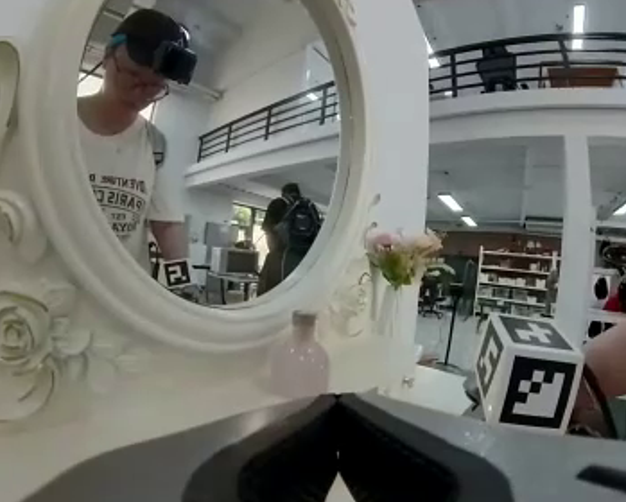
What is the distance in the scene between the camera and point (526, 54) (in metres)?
2.310

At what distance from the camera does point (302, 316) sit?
0.341m

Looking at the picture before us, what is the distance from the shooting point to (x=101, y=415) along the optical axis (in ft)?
0.679

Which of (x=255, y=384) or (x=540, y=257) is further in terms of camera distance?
(x=540, y=257)

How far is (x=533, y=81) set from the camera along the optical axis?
2.379 m

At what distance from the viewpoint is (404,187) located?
0.756 metres

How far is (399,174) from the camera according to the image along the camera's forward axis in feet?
2.351

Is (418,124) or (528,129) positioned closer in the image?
(418,124)

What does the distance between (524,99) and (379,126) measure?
277.4cm

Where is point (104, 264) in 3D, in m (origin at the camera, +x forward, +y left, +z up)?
(0.207, 0.182, -0.010)

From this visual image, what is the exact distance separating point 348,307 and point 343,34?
1.809 ft

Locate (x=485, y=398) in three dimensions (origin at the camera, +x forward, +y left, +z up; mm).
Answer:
(169, -132, -114)

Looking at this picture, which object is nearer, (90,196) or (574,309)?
(90,196)

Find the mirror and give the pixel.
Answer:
[212,131]

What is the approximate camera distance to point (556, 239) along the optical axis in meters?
4.414

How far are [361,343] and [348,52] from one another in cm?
61.1

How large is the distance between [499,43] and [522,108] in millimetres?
1169

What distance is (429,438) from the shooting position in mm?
65
